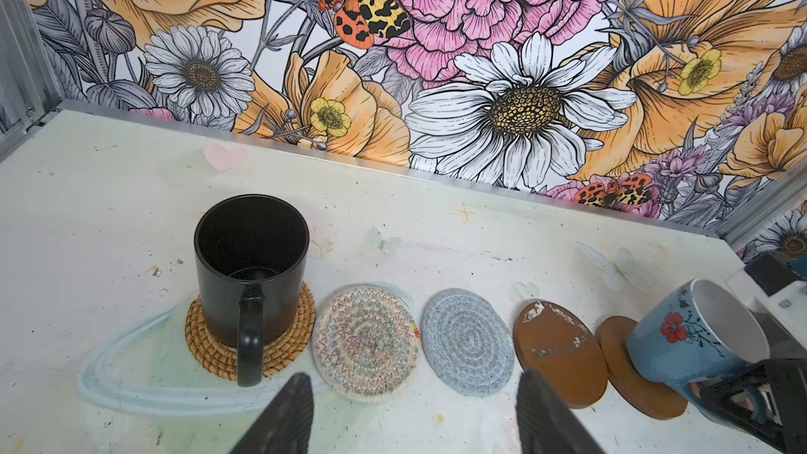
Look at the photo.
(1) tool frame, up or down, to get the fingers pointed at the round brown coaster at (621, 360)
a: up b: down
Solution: b
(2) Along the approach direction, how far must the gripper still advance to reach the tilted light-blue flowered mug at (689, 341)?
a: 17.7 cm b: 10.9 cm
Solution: a
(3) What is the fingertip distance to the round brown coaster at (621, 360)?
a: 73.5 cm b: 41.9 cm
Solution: b
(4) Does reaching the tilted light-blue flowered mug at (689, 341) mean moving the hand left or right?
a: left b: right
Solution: b
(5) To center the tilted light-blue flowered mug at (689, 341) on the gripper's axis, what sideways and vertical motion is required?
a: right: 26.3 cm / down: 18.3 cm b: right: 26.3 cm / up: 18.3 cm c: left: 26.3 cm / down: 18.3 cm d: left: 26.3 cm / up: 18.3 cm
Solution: a
